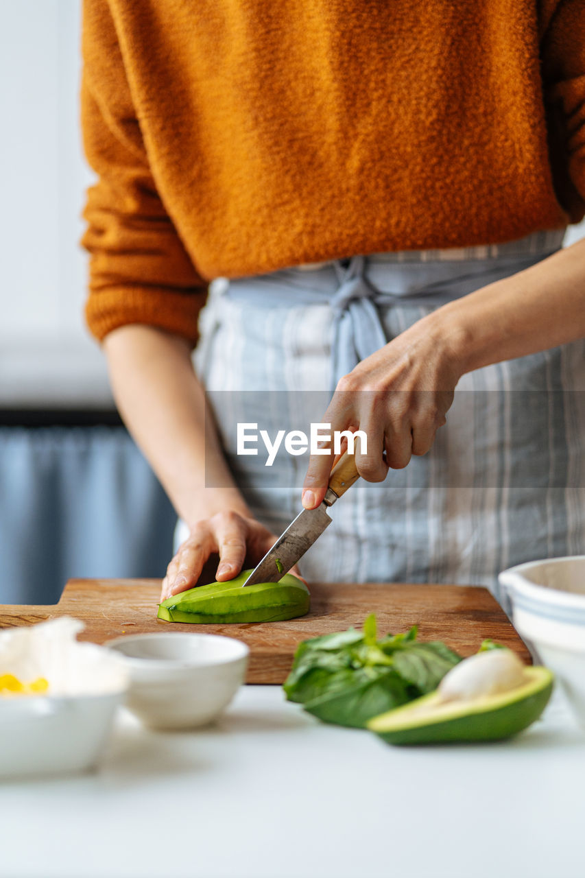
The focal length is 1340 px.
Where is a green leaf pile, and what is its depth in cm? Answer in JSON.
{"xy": [363, 673], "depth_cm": 78.9}
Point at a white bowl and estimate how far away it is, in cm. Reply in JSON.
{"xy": [180, 677], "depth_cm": 77.2}
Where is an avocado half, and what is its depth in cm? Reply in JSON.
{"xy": [468, 714], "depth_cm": 74.7}
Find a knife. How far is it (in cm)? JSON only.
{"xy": [305, 527], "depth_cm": 109.6}
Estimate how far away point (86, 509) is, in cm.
181.8
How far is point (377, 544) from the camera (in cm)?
127.4
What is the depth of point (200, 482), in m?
1.279
